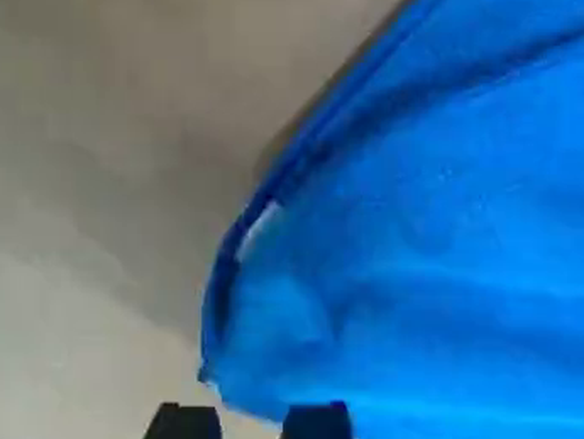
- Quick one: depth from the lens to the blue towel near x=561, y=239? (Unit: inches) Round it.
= 7
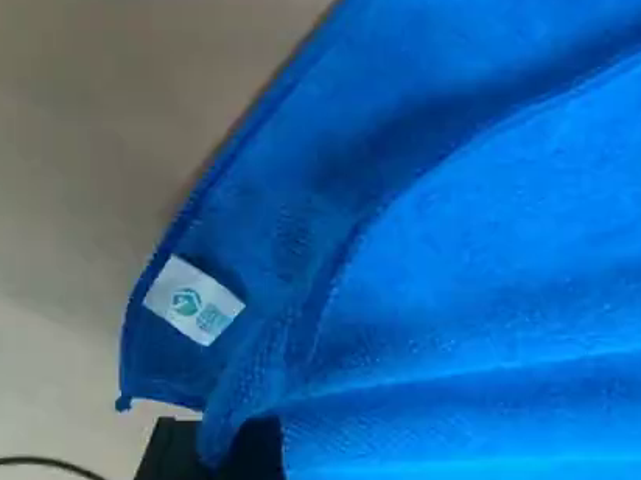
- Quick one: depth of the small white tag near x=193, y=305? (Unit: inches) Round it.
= 8
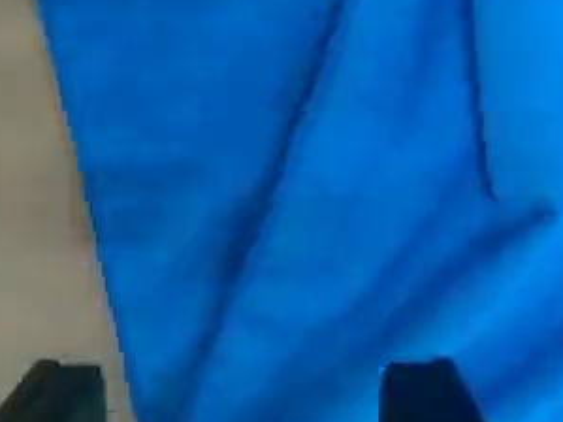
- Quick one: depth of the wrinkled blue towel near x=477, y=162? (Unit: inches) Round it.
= 11
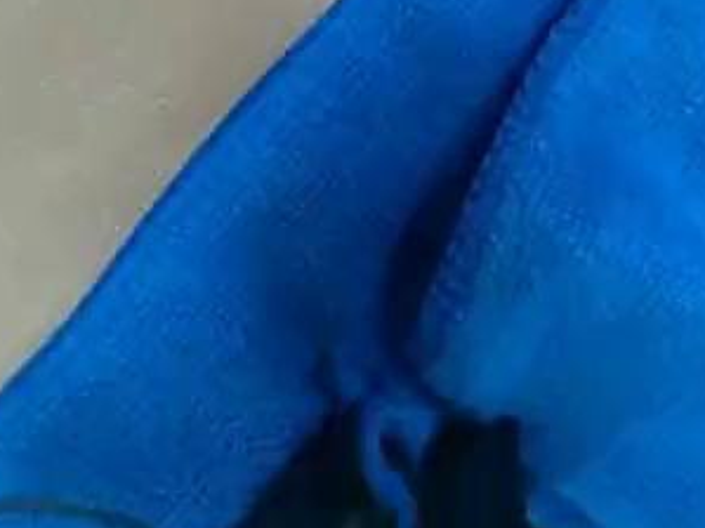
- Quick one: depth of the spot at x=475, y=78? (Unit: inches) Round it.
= 6
